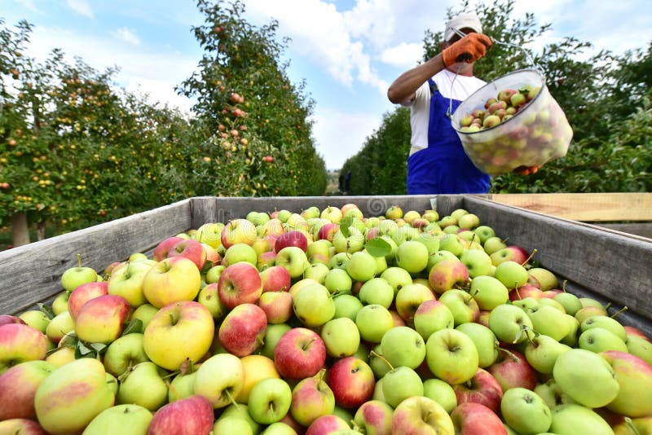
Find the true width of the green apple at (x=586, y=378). 78 mm
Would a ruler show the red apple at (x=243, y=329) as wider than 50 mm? Yes
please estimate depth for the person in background 1277 mm
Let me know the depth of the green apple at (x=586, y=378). 427 mm
